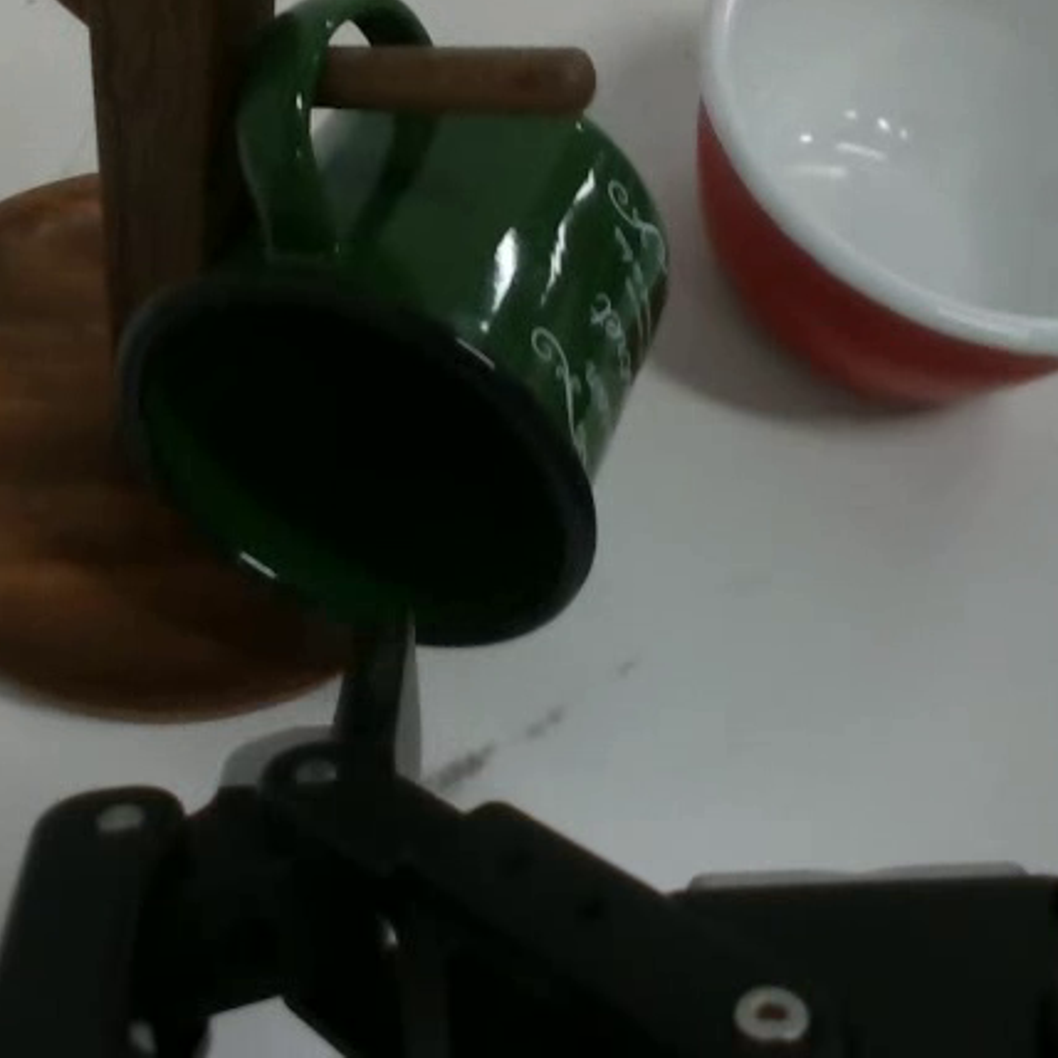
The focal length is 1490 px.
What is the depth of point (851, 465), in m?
0.405
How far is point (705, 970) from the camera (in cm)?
9.8
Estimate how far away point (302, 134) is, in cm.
23.9
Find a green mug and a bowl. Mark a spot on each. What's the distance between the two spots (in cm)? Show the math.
Green mug: pixel (376, 404), depth ≈ 32.4 cm
Bowl: pixel (970, 179), depth ≈ 44.6 cm
Difference in the image plane ≈ 18.1 cm
Depth difference = 44.6 - 32.4 = 12.2 cm
Distance = √(difference in the image plane² + depth difference²) = √(18.1² + 12.2²) = 21.8 cm
